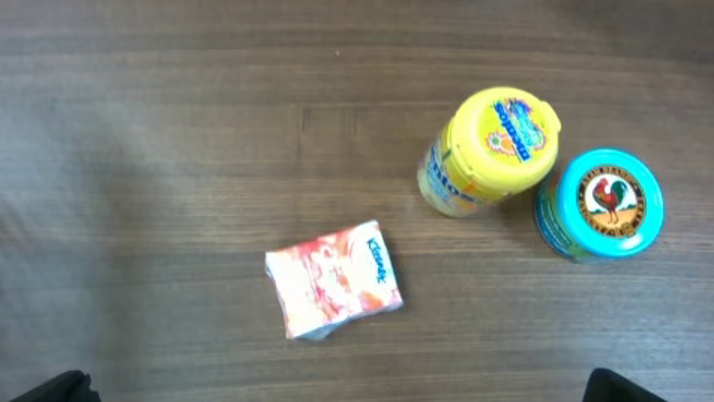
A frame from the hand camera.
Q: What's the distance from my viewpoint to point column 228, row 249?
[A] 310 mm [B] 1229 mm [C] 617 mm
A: A
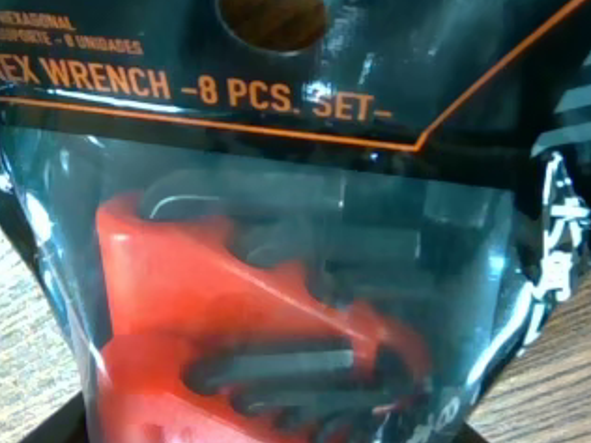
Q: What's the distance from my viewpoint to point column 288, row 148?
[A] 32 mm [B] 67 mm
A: B
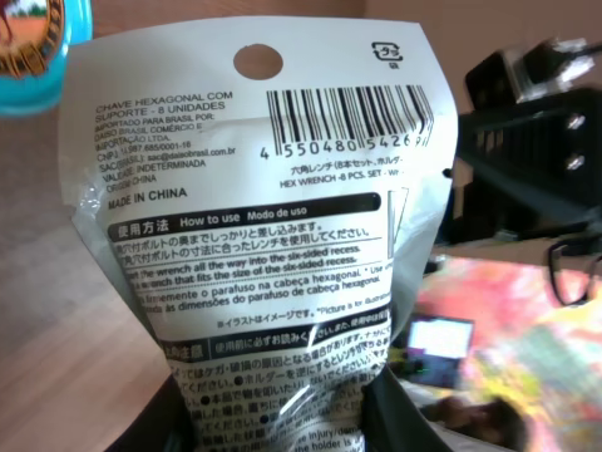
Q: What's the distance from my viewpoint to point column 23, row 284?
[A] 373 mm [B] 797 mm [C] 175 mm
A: C
